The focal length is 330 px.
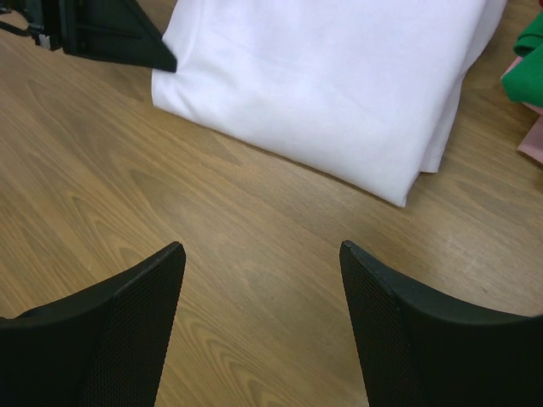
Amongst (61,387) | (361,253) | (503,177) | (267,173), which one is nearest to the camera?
(61,387)

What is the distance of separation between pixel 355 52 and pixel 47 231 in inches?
14.29

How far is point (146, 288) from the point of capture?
107 millimetres

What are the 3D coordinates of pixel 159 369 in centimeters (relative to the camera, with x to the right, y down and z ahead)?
(-4.1, 5.8, 11.7)

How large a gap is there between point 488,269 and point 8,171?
1.670 feet

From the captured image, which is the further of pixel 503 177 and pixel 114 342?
pixel 503 177

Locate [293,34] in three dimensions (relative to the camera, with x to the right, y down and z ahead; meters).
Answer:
(0.014, -0.125, 0.241)

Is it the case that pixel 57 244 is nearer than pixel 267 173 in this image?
No

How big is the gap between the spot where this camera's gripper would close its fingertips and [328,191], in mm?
118

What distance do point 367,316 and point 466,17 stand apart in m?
0.19

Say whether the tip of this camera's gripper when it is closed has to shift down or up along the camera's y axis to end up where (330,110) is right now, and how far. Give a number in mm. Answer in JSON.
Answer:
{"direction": "up", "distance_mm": 83}

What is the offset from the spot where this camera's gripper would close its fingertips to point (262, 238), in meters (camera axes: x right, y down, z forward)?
(-0.003, 0.007, 0.120)

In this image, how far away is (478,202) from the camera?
0.21 meters

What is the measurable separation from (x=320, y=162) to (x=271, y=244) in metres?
0.08

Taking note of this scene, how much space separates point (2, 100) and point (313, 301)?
0.47 m

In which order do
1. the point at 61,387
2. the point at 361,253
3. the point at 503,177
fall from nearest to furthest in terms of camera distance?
the point at 61,387 < the point at 361,253 < the point at 503,177

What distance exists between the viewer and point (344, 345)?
0.24 meters

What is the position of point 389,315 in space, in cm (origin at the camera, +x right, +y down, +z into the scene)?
(3.1, 3.0, 8.9)

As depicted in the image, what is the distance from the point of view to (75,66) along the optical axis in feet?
1.24

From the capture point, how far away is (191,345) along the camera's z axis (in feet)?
0.93

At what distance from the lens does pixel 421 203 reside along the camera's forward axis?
228 mm

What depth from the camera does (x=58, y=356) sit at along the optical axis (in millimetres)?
64

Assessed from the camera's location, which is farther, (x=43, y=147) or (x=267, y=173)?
(x=43, y=147)

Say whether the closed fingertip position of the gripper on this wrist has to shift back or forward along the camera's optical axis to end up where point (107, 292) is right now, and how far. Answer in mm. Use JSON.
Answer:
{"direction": "back", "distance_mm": 59}

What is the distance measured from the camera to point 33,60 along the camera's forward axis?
0.41 meters

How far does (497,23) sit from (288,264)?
0.21 meters

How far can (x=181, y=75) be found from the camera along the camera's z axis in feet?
0.95
